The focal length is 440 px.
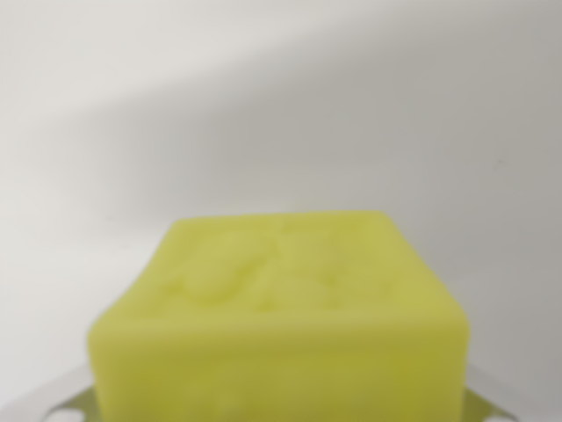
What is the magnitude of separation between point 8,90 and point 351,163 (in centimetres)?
11.2

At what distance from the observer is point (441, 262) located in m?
0.158

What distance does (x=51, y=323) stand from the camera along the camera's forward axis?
165mm

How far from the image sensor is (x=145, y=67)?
139 mm

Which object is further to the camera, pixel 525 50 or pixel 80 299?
pixel 80 299

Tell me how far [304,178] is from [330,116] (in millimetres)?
22

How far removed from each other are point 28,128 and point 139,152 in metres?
0.036

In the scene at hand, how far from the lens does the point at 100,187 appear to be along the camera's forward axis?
0.150m

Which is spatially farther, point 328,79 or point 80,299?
point 80,299

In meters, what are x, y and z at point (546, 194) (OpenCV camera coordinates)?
(0.087, -0.006, 0.151)

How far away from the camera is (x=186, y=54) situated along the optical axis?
138 millimetres

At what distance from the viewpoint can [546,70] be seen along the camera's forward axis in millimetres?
140

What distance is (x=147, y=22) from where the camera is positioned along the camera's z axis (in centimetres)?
13.5

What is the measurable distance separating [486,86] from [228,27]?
3.23 inches

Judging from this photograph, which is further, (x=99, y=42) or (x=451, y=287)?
(x=451, y=287)

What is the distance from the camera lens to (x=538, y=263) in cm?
15.8

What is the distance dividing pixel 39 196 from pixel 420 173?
0.422ft

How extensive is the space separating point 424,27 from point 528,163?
0.185 feet

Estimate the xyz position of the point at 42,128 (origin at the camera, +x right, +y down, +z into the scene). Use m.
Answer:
(-0.079, -0.027, 0.145)

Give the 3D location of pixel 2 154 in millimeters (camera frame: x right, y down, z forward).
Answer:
(-94, -19, 147)

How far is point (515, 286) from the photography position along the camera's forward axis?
16.1 cm
